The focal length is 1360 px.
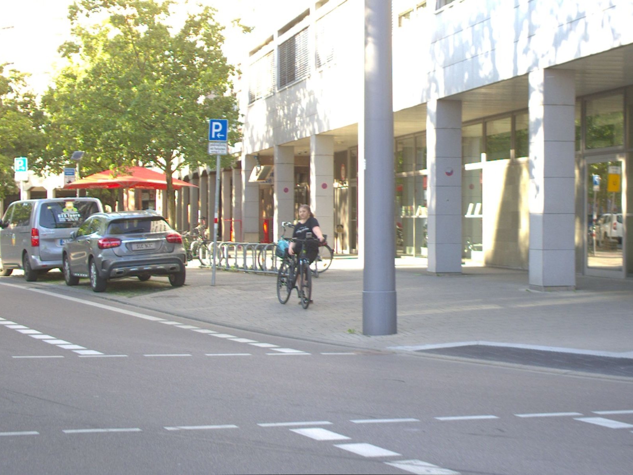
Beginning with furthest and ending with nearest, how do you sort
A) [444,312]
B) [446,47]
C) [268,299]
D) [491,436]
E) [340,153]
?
[340,153] > [446,47] > [268,299] > [444,312] > [491,436]

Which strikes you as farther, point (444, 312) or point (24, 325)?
point (444, 312)

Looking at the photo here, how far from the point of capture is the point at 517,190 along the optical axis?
31.4 meters

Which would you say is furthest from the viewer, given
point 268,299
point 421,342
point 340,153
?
point 340,153

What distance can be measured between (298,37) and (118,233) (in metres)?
20.2

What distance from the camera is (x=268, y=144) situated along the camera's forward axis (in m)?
51.1

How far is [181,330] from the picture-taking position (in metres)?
15.0

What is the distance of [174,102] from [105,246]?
16030 mm

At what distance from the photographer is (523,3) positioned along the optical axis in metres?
23.7

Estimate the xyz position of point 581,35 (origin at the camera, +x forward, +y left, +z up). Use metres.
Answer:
(21.22, -4.16, 3.15)

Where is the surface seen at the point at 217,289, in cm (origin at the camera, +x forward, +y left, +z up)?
(2168, 158, -83)

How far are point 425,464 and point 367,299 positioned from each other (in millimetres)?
12006

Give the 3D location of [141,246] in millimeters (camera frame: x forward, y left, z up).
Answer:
(25693, 3313, -165)

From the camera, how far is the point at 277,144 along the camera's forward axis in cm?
5340

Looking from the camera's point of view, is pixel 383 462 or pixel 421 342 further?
pixel 421 342

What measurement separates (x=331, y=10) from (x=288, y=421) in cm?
3174

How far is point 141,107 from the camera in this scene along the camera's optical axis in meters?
41.1

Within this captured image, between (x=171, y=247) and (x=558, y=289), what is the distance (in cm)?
890

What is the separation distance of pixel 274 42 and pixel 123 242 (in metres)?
24.4

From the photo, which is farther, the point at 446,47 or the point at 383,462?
the point at 446,47

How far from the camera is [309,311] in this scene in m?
18.1

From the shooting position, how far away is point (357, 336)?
14.9 m

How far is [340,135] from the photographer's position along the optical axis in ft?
132
